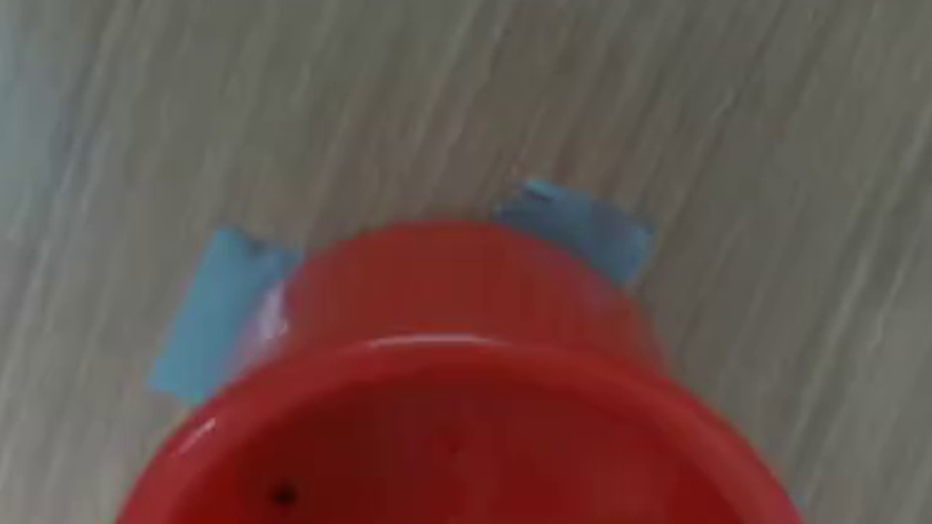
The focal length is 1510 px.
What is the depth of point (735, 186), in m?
0.251
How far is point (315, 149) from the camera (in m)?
0.257
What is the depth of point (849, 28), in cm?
24.3
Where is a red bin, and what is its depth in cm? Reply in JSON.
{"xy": [547, 436], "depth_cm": 25.9}
